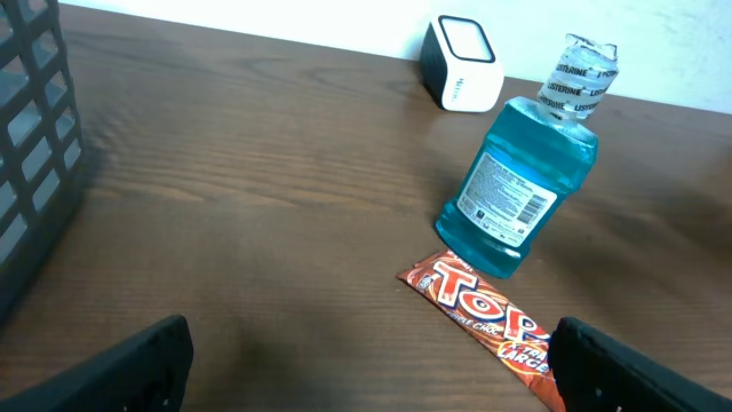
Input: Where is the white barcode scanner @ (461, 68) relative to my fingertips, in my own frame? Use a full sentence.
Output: 0.116 m right, 0.024 m up and 0.425 m forward to get there.
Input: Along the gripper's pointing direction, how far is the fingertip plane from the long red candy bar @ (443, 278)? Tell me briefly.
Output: That'd be 0.160 m.
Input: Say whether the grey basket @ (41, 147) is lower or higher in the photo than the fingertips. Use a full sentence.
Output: In the photo, the grey basket @ (41, 147) appears higher than the fingertips.
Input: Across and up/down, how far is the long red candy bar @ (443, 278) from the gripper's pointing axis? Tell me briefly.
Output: Go 0.057 m right and 0.101 m down.
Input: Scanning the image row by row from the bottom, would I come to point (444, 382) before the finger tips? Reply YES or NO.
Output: YES.
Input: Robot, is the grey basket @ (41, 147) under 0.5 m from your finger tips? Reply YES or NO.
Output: YES.
